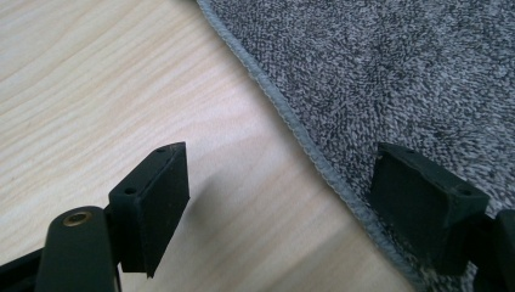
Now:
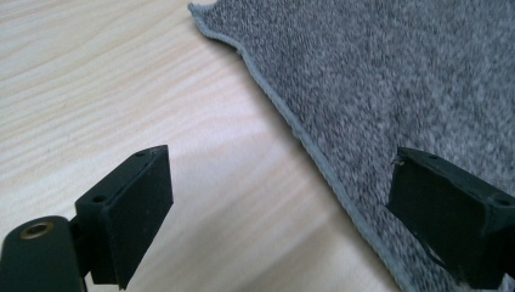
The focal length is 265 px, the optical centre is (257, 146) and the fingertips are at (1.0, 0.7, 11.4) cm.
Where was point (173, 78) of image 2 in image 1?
[146, 78]
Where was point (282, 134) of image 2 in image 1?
[282, 134]
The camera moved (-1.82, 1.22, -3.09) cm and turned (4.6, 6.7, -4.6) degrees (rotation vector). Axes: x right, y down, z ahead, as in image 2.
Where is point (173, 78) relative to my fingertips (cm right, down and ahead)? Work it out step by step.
Same point in image 1: (146, 78)
Lens distortion: small
Corrected for the turn = (146, 78) rotated by (-4.6, -6.7, 4.6) degrees = (115, 87)
Parallax in x = 115 - 173 = -58 px
Pixels from centre = 115 - 257 = -142 px
Depth = (focal length * move right - pixels from centre * move ahead) / parallax = (265 * (-1.82) - (-142) * (-3.09)) / (-58) = (-482.3 - 438.78) / (-58) = -921.08 / (-58) = 15.9 cm
Right of the camera = (x - centre x) * depth / focal length = (173 - 257) * 15.9 / 265 = -5.0 cm
Down from the camera = (y - centre y) * depth / focal length = (78 - 146) * 15.9 / 265 = -4.1 cm
From the fingertips = (right, down, depth) - fingertips = (-5.0, -4.1, 15.9) - (1.0, 0.7, 11.4) = (-6.0, -4.8, 4.5) cm
If I closed now, would that point be between the fingertips? no
